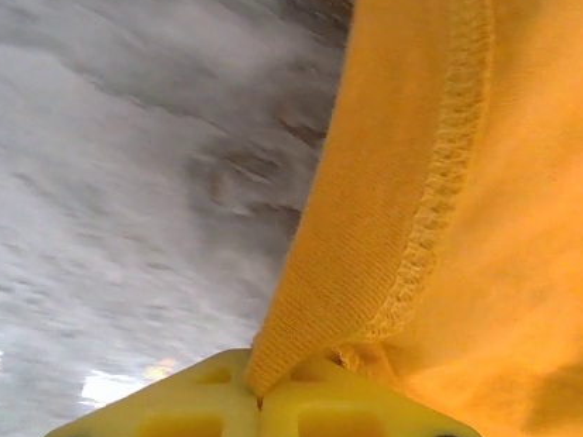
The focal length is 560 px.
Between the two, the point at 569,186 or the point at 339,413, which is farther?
the point at 569,186

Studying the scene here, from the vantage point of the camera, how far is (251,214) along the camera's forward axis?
150 millimetres

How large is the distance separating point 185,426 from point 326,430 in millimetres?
18

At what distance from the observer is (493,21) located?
14.3 cm

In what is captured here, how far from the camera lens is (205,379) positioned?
80 mm

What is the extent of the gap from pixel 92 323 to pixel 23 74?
0.219ft

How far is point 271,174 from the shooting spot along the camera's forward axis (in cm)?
14.9

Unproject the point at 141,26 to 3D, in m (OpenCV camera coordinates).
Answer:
(-0.037, -0.048, 0.133)

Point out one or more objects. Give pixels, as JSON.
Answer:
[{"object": "t-shirt", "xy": [411, 188]}]

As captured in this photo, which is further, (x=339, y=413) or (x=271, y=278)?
(x=271, y=278)

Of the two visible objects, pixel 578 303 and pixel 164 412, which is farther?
pixel 578 303

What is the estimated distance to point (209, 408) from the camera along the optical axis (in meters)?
0.07

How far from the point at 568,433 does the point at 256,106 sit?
5.76 inches

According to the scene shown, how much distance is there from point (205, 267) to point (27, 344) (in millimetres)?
50

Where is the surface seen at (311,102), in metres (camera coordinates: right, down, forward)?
(0.005, -0.031, 0.148)

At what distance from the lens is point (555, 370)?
0.608 ft

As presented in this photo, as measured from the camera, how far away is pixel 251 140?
0.15 meters

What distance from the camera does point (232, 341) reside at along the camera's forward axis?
0.16 metres
